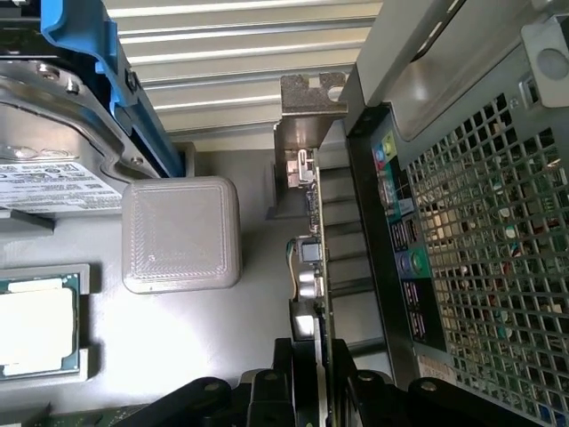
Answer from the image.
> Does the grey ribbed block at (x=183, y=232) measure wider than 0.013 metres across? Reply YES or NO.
YES
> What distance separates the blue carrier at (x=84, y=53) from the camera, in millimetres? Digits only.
85
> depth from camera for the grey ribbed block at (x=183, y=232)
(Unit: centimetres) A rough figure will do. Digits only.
9
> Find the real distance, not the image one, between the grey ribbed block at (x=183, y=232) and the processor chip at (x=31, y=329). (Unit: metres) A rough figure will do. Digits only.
0.17
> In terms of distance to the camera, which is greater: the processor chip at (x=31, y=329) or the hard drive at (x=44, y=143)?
processor chip
